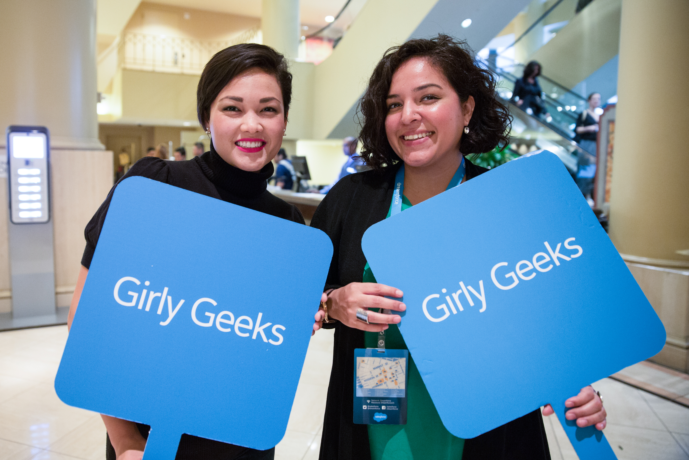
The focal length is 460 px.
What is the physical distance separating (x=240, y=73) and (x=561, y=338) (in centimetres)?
95

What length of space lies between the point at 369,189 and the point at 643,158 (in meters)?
3.13

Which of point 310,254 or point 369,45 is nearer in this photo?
point 310,254

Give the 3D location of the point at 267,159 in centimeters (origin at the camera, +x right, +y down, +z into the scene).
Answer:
(-20, -18, 120)

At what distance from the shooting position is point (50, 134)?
427cm

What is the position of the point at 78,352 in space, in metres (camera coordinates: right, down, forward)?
(-0.48, 0.22, 0.84)

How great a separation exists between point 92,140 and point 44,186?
778 millimetres

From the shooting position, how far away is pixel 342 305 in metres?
1.08

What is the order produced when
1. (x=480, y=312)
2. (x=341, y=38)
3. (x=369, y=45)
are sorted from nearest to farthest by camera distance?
(x=480, y=312) < (x=369, y=45) < (x=341, y=38)

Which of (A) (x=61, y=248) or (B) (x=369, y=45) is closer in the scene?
(A) (x=61, y=248)

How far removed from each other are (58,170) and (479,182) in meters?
4.46

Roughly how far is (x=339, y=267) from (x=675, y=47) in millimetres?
3499

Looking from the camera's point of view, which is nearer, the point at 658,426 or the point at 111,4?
the point at 658,426

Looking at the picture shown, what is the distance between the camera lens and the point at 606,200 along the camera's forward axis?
507 centimetres

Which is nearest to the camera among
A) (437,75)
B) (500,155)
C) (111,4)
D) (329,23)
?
(437,75)

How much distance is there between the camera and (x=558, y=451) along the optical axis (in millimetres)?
2436

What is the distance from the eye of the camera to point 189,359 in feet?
2.85

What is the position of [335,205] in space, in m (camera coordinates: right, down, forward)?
(-0.03, -0.07, 1.30)

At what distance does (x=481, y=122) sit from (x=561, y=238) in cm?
50

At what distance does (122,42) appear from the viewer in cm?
1408

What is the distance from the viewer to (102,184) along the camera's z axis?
14.7 feet

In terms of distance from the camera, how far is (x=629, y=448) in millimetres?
2445

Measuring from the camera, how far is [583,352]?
0.93m
